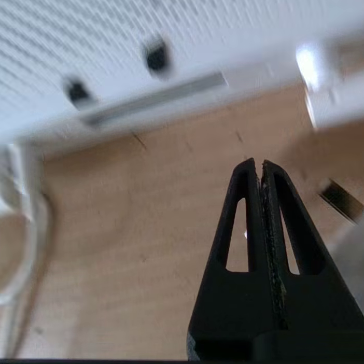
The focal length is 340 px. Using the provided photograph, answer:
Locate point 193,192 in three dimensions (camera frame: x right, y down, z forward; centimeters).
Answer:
(0.6, 0.5, 16.7)

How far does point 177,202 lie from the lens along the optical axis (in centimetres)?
16.9

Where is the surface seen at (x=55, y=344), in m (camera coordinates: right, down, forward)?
(-0.067, 0.087, 0.188)

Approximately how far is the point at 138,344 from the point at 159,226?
60mm

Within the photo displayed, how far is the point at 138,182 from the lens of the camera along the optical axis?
0.18m

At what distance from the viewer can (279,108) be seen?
0.503 ft

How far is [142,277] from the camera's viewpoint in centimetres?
17.4

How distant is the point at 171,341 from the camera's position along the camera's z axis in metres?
0.17

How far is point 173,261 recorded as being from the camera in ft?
0.56

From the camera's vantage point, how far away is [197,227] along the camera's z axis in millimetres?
166

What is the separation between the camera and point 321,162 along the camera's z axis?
0.490ft

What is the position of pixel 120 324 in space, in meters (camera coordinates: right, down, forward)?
(-0.031, 0.073, 0.176)

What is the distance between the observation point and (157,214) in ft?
0.57
